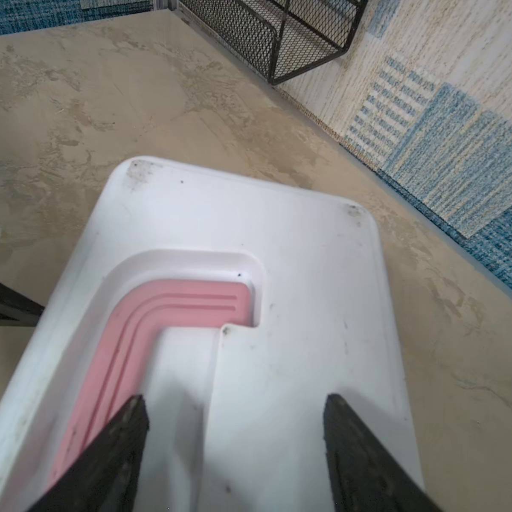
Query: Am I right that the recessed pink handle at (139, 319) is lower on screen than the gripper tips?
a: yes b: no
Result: b
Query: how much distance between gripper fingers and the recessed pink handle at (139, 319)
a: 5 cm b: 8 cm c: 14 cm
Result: a
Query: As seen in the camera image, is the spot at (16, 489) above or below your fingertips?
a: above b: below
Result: b
